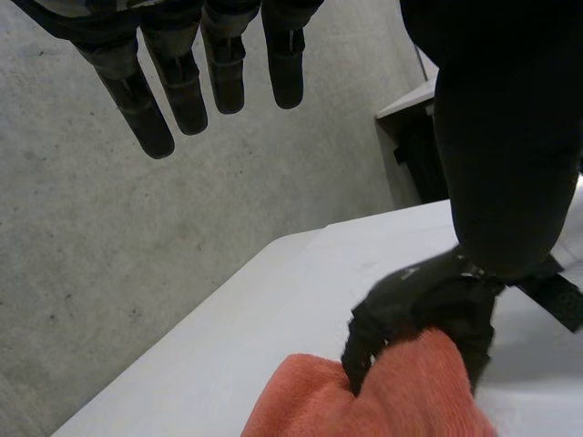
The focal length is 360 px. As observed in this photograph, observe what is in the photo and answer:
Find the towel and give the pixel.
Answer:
(383, 391)

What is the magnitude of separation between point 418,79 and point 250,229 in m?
2.016

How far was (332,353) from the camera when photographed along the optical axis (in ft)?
1.410

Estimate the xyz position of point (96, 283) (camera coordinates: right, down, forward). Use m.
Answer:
(-0.351, 0.111, 0.636)

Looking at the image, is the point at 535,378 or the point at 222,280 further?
the point at 222,280

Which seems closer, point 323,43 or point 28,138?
point 28,138

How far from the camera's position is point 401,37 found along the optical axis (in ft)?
7.529

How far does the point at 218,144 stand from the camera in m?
0.921

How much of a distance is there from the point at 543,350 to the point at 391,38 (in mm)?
2217

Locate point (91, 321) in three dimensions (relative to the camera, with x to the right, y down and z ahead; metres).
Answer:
(-0.350, 0.175, 0.619)

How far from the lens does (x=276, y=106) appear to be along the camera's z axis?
1.138 metres

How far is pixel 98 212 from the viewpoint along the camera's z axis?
2.173ft

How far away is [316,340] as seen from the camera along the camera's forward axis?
1.536 feet

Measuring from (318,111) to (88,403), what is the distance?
1118 millimetres

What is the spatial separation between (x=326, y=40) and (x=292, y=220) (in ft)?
2.815

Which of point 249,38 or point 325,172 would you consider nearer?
point 249,38

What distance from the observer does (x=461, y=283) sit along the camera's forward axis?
0.256 metres

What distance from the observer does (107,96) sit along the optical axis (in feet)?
2.347
